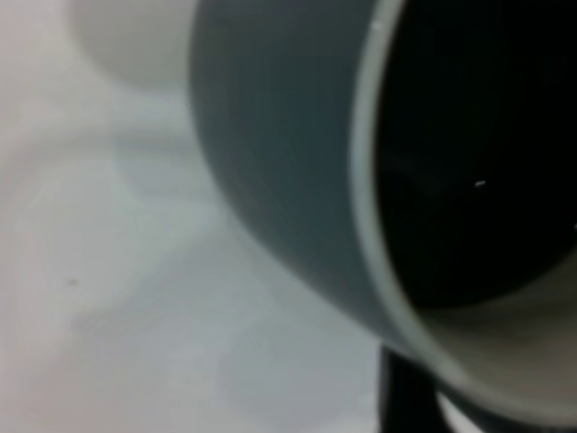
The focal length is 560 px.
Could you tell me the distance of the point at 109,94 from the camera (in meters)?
0.201

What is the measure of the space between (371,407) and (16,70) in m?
0.221

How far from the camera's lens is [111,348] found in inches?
9.15

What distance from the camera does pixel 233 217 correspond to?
0.756ft

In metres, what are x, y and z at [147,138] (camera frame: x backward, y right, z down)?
(-0.210, -0.053, -0.030)

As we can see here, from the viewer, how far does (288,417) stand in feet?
0.892

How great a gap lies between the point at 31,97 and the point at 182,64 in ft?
0.174

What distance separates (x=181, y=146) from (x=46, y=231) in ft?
0.195

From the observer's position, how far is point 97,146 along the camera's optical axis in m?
0.206

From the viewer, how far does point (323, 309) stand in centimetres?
25.9

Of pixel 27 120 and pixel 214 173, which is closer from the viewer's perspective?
pixel 27 120

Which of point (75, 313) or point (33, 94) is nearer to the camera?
point (33, 94)

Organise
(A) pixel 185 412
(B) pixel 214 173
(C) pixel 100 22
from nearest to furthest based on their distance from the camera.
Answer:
1. (C) pixel 100 22
2. (B) pixel 214 173
3. (A) pixel 185 412

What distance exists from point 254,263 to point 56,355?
0.289 ft

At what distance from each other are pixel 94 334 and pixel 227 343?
0.186 feet

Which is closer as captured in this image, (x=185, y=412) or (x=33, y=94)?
(x=33, y=94)

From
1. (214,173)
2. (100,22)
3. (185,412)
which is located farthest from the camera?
(185,412)

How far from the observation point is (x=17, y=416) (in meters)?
0.229

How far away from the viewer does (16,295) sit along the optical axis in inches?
8.41

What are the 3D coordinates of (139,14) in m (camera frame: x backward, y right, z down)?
(-0.196, -0.052, -0.071)

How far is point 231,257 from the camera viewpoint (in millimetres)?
236

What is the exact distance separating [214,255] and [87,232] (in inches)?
2.00

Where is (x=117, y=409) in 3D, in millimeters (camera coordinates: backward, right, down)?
(-242, -74, 84)
